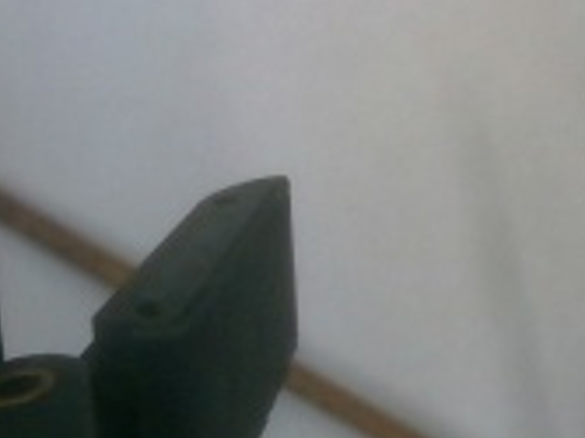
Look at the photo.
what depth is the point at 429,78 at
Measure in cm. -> roughly 18.1 cm
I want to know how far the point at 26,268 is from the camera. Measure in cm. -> roughly 19.0 cm
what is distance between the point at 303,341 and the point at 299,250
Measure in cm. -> roughly 2.1 cm
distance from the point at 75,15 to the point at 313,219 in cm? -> roughly 7.7 cm
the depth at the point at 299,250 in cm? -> roughly 18.1 cm
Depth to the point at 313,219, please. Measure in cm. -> roughly 18.2 cm
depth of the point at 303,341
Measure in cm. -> roughly 17.9 cm
